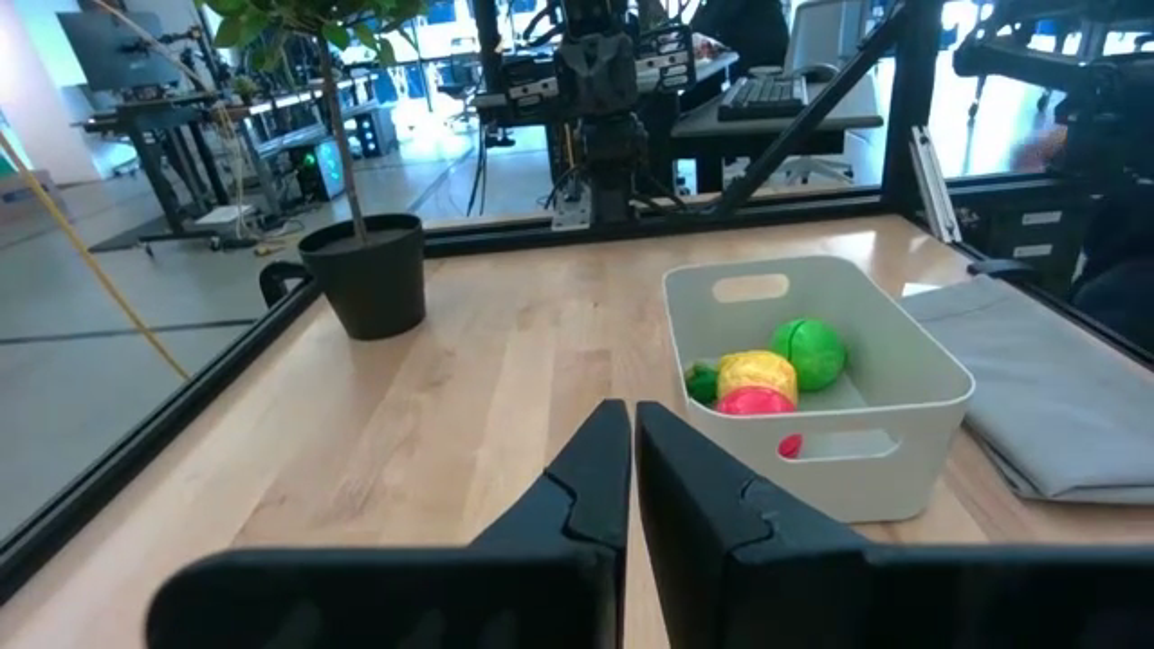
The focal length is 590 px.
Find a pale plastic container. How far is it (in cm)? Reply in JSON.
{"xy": [875, 424], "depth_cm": 26.9}
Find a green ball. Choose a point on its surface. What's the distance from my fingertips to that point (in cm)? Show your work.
Where the fingertips would meet: at (635, 432), depth ≈ 11.0 cm
Green ball: at (806, 341), depth ≈ 39.9 cm
Ahead = object depth − fingertip depth = 39.9 − 11.0 = 28.9 cm
Right of the fingertips ≈ 14.4 cm
Down from the fingertips ≈ -1.1 cm
Total distance = √(ahead² + right² + down²) = √(28.9² + 14.4² + (-1.1)²) = 32.3 cm
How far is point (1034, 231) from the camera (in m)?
0.74
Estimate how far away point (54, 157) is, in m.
4.93
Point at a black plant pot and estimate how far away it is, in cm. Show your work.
Position in the image: (370, 276)
Edges: (321, 288), (422, 267)
Size in the image = √((422 − 321)² + (288 − 267)²) = 103 px
True size ≈ 9.4 cm
Depth = focal length × true size ÷ size in the image = 590 × 9.4 ÷ 103 = 53.8 cm
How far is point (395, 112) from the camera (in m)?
5.46
